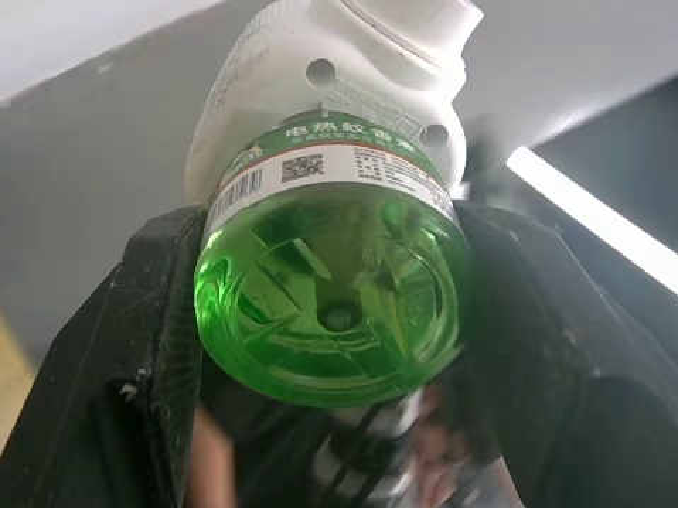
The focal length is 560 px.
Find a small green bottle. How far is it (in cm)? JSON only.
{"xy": [331, 272], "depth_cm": 7.8}
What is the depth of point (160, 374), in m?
0.063
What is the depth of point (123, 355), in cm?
6.2
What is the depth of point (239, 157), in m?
0.090
